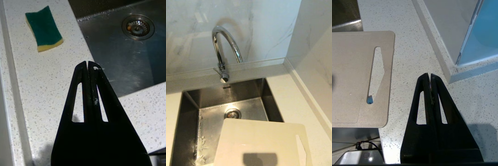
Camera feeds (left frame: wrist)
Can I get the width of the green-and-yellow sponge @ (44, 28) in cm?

~5.1 cm

